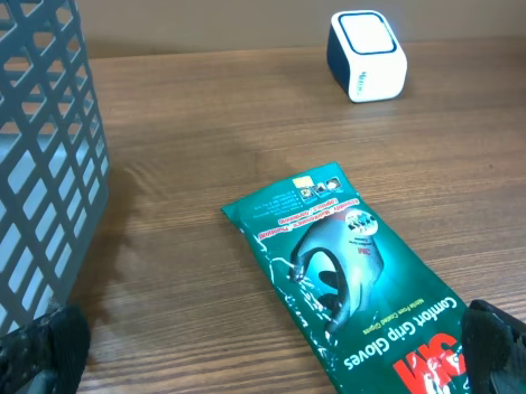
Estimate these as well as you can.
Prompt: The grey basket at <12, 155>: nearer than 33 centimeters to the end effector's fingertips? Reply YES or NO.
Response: YES

